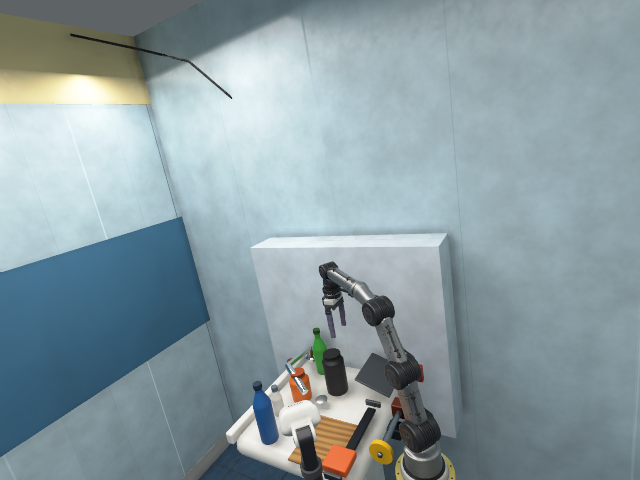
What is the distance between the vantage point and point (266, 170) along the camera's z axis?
5.894 feet

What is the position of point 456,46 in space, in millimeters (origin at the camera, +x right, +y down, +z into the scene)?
(468, -664, 1246)

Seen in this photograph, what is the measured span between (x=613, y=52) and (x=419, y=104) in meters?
0.57

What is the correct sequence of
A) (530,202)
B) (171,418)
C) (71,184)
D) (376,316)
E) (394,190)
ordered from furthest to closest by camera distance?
(171,418) → (71,184) → (394,190) → (530,202) → (376,316)

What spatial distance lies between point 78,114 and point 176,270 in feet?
3.09

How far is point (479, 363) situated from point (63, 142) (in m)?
2.10

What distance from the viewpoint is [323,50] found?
1.48m

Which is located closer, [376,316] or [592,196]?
[376,316]

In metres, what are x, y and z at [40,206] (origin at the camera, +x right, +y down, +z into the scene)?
(-1.219, -0.146, 1.584)

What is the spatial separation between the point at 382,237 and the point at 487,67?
2.370ft

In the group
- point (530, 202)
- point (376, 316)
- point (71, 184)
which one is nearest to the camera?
point (376, 316)

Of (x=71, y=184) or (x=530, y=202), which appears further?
(x=71, y=184)

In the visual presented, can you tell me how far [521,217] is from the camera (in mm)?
1307

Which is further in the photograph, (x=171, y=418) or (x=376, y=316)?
(x=171, y=418)

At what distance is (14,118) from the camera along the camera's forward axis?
151.0cm

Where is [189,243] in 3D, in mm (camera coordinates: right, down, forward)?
(-809, 22, 2252)

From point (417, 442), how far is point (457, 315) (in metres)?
0.66

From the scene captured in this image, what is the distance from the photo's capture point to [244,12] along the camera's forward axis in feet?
5.24

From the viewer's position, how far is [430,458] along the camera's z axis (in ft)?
3.39

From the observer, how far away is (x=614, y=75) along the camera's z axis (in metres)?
1.07

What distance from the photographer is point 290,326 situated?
5.914ft

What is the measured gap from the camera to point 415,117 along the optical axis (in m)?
1.38

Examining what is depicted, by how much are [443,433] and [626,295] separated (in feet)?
2.88
